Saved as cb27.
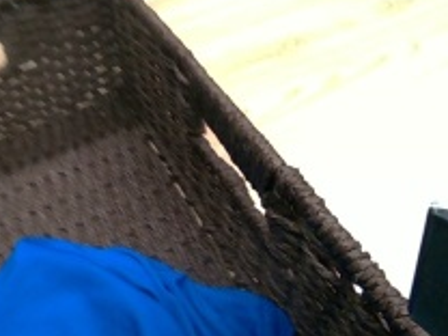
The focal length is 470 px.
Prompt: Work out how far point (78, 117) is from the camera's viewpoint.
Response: 39.0 cm

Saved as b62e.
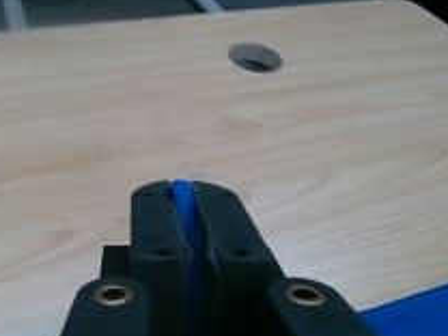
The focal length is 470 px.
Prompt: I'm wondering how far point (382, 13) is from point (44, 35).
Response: 36.7 cm

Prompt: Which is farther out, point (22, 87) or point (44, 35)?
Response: Point (44, 35)

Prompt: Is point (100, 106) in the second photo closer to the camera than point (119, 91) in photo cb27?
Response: Yes

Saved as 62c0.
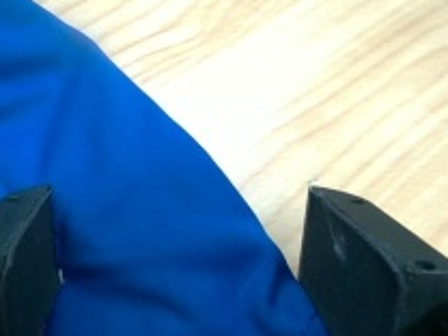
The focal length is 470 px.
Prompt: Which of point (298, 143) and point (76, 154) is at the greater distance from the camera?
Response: Point (298, 143)

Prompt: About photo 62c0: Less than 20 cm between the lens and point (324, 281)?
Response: Yes

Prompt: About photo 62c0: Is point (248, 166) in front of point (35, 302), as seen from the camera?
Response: No

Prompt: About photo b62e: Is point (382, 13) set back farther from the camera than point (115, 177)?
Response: Yes

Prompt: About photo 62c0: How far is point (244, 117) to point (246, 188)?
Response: 2.6 cm

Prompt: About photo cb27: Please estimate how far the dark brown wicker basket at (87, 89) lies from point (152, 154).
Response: 8.5 cm

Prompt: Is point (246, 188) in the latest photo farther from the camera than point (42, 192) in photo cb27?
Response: No

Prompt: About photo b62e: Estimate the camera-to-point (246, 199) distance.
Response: 31.2 cm

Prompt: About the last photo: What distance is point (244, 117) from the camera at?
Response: 13.8 cm

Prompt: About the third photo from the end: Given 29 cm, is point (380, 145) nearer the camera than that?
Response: No

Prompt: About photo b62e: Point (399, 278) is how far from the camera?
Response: 29.3 cm

